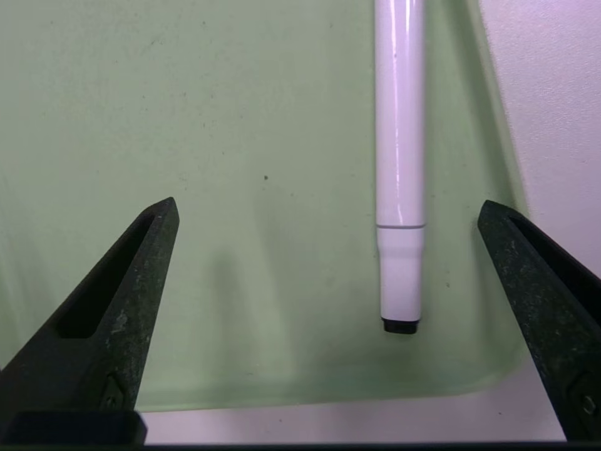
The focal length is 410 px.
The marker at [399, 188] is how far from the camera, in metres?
0.131m
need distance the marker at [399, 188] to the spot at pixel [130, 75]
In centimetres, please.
13.0cm
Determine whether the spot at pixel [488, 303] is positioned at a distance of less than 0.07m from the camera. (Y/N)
N
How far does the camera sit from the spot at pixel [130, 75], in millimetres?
178mm
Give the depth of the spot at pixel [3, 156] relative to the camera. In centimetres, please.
21.3cm
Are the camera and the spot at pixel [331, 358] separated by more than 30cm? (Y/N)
N
